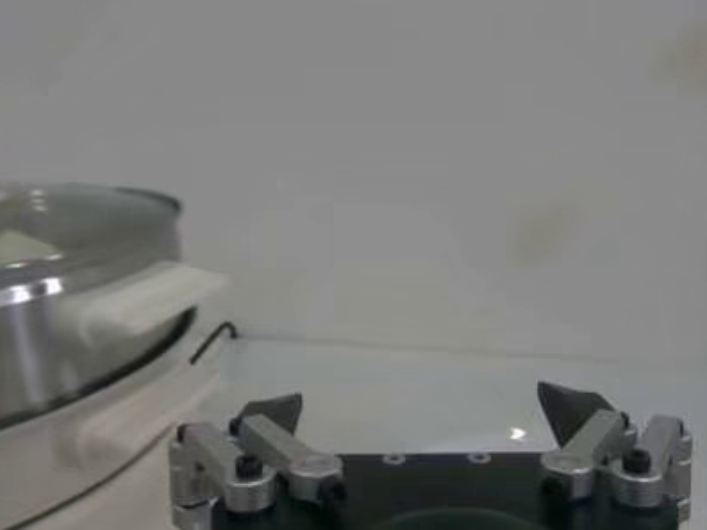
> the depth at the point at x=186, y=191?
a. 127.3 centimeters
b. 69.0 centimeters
b. 69.0 centimeters
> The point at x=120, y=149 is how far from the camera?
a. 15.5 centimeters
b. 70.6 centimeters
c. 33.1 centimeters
b. 70.6 centimeters
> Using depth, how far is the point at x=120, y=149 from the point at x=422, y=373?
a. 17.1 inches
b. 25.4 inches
a. 17.1 inches
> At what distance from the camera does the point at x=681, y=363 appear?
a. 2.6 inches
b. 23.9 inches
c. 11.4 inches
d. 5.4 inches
b. 23.9 inches
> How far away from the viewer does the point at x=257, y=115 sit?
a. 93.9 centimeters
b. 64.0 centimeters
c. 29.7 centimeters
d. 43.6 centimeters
b. 64.0 centimeters
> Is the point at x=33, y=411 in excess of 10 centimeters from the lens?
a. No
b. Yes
b. Yes
